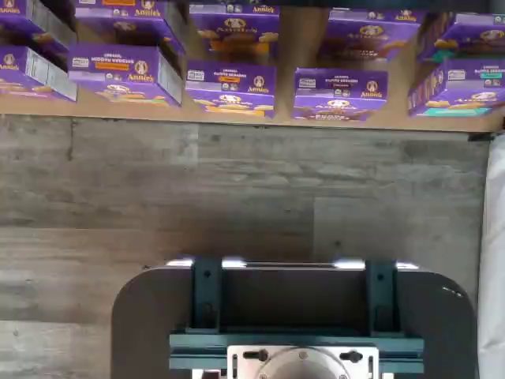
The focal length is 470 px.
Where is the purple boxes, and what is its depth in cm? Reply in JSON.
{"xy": [230, 88], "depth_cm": 73.5}
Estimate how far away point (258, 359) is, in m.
0.601
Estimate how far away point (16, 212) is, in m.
1.040
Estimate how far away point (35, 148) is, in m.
1.038
